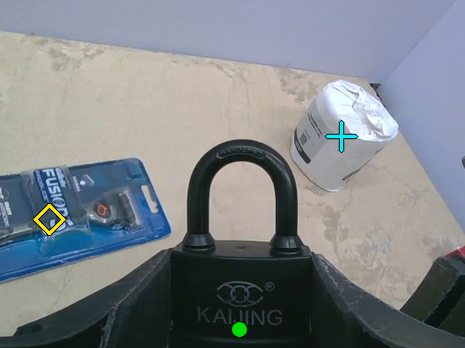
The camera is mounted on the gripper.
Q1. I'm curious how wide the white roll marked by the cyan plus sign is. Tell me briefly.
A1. My estimate is 14.2 cm.

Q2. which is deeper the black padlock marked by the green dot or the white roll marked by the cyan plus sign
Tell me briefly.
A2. The farther one is the white roll.

